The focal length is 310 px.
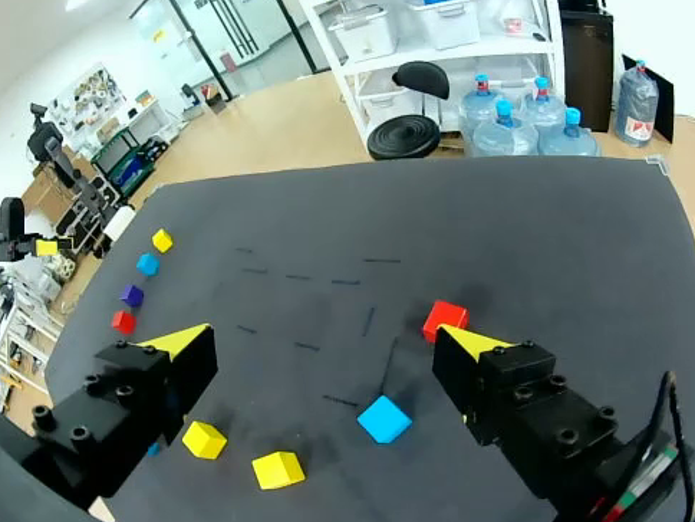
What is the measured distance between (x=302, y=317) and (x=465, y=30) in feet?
4.261

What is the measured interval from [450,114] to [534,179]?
4.023 ft

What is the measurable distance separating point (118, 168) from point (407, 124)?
358.8 cm

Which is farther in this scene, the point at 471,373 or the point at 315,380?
the point at 315,380

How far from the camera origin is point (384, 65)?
1193mm

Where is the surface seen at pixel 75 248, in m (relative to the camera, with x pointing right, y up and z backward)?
(-3.060, 0.021, -2.406)

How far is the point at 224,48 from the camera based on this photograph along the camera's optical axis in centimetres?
283.5

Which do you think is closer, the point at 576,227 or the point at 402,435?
the point at 402,435

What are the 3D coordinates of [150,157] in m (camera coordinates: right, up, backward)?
(-2.638, 1.307, -3.255)

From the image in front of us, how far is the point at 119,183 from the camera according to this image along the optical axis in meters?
2.891

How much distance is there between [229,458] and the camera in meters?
0.256

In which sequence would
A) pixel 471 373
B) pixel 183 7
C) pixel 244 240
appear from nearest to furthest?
pixel 471 373
pixel 244 240
pixel 183 7

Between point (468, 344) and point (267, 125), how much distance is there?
289.8 centimetres

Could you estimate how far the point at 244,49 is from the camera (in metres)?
2.839

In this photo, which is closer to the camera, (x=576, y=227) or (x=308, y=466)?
(x=308, y=466)

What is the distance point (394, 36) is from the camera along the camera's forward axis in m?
1.164

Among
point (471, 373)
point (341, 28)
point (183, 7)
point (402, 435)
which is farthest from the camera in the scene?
point (183, 7)

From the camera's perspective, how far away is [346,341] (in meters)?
0.302

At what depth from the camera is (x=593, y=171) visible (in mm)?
292

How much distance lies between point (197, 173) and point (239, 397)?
2752 mm

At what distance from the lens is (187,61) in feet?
9.871

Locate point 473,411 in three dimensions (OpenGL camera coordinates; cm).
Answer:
(3.8, -4.7, -7.8)

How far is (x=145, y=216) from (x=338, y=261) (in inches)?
24.88
